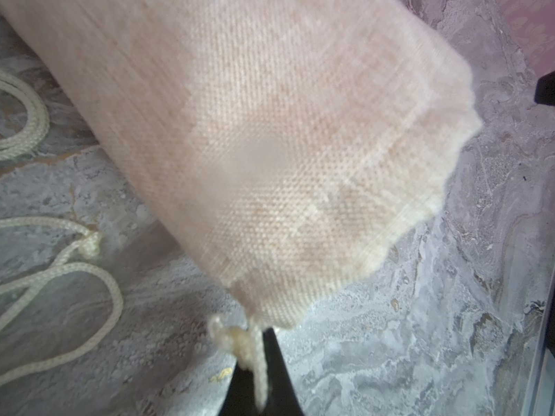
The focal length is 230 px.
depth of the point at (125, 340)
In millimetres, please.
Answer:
It's 98 millimetres away.
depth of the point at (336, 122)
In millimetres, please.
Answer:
It's 65 millimetres away.
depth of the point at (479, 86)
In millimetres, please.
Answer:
It's 302 millimetres away.
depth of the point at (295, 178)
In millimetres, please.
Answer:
It's 63 millimetres away.
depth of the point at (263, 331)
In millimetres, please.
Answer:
It's 86 millimetres away.
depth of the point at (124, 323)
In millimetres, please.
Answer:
It's 98 millimetres away.
